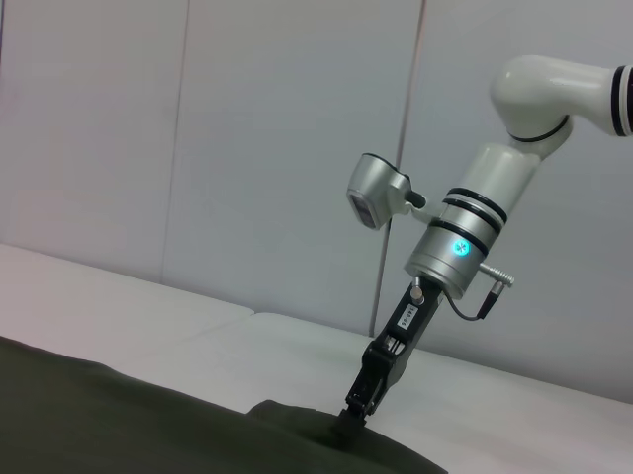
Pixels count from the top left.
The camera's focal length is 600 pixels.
Q: Which one is farther, camera-wise: the surface at <328, 457> or the surface at <527, 33>? Reply in plain English.
A: That's the surface at <527, 33>.
Q: Need depth of the cloth @ <149, 426> from the camera. (Unit: cm) Reply in plain English.
A: The cloth @ <149, 426> sits about 49.8 cm away.
Q: I'm trying to tell which is farther from the camera, the surface at <272, 119> or the surface at <347, 374>. Reply in plain English.
A: That's the surface at <272, 119>.
Q: What depth does the camera see the surface at <569, 245> at, in cm? Reply in plain English.
A: Looks like 76.1 cm.
Q: Report the point-to-point distance between the cloth @ <149, 426> and the surface at <272, 119>. (Unit: cm) Reply in plain English.
A: I get 53.0 cm.
